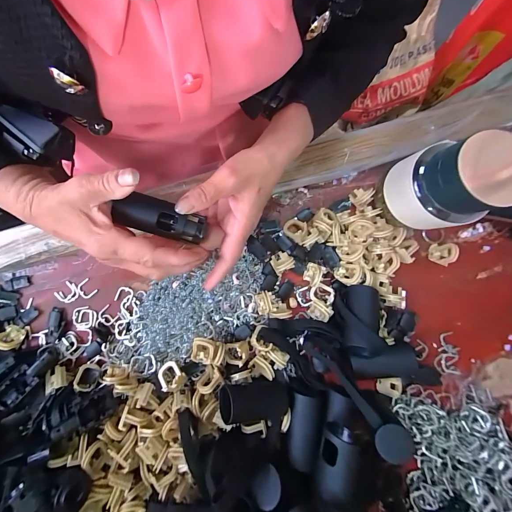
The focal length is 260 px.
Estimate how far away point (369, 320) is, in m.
0.245
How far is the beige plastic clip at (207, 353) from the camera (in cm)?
26.4
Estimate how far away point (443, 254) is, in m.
0.279
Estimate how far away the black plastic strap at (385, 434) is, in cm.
24.3
